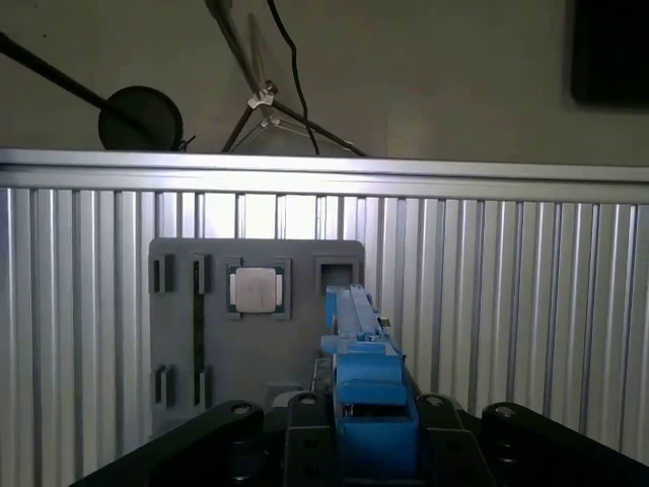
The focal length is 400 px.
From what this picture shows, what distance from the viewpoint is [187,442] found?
0.091m

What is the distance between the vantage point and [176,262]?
37.9 cm

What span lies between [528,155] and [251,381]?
3.771ft

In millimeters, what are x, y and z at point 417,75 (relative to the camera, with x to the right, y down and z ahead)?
(276, -516, 1188)

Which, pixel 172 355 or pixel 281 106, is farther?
pixel 281 106

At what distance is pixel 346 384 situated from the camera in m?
0.117

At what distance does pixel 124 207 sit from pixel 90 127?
3.148 feet

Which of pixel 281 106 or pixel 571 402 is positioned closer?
pixel 571 402

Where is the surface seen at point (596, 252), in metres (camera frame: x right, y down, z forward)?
(0.281, 0.003, 0.410)

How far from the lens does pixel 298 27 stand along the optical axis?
117.2 cm

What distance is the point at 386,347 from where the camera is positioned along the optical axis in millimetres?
134

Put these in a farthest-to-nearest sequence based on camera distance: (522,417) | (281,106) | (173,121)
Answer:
(173,121)
(281,106)
(522,417)

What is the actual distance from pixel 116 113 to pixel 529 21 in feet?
4.003

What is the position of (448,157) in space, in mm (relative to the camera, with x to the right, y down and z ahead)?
(371, -273, 1198)

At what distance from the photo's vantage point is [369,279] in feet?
1.304

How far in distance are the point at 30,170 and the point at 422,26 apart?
1156 millimetres

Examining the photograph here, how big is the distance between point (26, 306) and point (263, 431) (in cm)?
38.6

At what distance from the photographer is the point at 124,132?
1085mm

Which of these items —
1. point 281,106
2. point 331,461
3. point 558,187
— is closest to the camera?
point 331,461

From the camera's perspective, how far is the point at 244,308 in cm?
37.4

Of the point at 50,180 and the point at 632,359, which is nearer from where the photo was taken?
the point at 50,180

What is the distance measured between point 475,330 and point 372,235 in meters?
0.142

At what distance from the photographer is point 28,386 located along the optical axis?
0.383 metres
